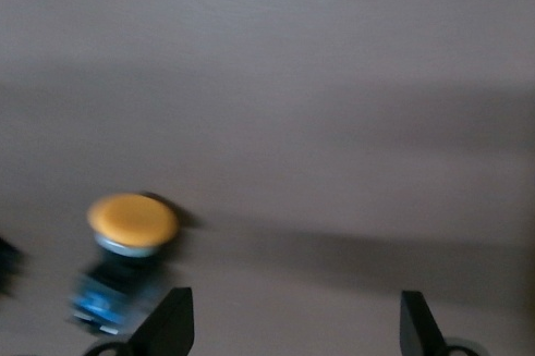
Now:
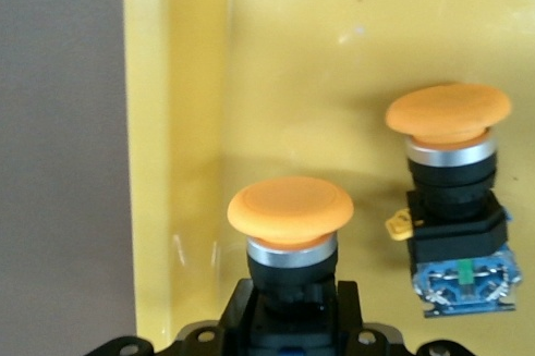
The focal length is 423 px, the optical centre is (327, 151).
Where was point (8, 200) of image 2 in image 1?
[421, 240]
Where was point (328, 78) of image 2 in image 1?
out of view
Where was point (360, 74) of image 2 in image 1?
out of view
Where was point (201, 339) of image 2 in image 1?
on the gripper
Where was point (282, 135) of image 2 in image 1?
out of view
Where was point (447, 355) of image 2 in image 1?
on the gripper
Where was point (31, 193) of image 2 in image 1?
[444, 231]
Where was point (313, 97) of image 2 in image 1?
out of view
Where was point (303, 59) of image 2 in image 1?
out of view
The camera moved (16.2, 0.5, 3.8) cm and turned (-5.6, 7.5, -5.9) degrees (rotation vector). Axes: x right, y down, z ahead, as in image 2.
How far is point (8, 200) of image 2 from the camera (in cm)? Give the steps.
Same point in image 1: (421, 240)
Lens distortion: small
With the camera's turn undone = (421, 240) rotated by (5.6, -7.5, 5.9) degrees = (356, 202)
Shift in x = 356 − 8 = 348 px
Pixels from centre = 356 − 327 = 29 px
Depth = (focal length × move right − pixels from centre × move ahead) / shift = (423 × 16.2 − 29 × 3.8) / 348 = (6852.6 − 110.2) / 348 = 6742.4 / 348 = 19.4 cm
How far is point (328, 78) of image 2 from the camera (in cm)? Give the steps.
Same point in image 1: out of view, so can't triangulate
Depth ≈ 15.8 cm
